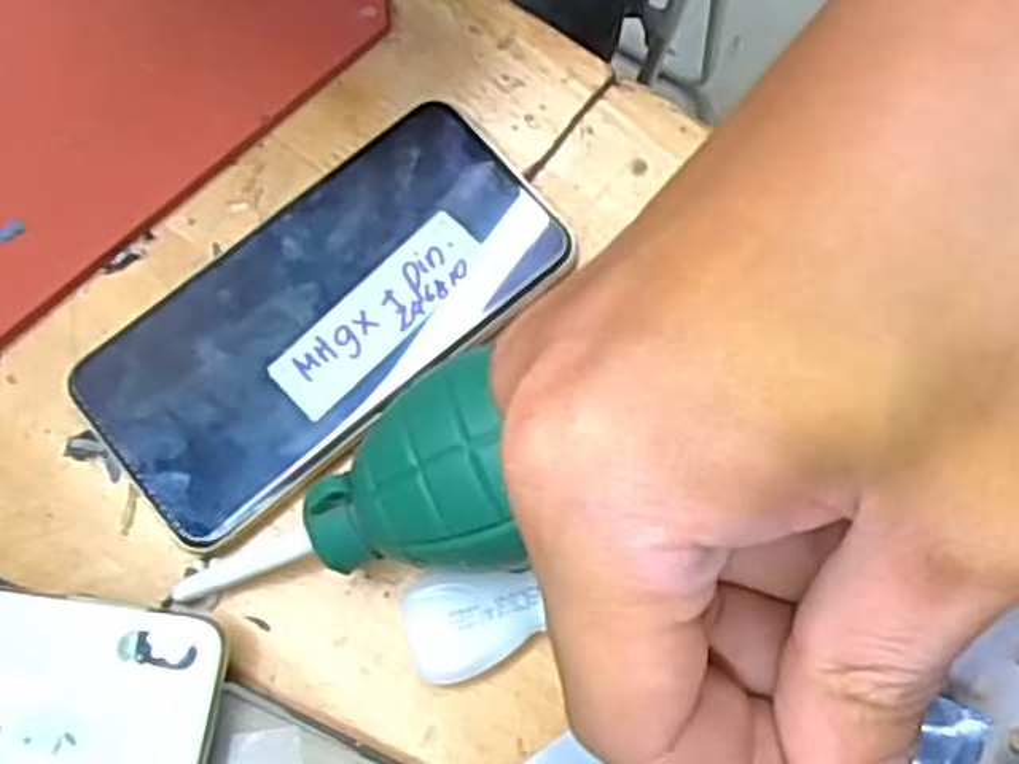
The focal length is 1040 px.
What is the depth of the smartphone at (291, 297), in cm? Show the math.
Edges: (125, 473), (511, 169)
True size parallel to the image plane ≈ 15.6 cm
Size in pixels = sqrt((511 - 125)^2 + (473 - 169)^2) = 491 px
Distance = focal length * true size / size in pixels = 1040 * 15.6 / 491 = 33.0 cm
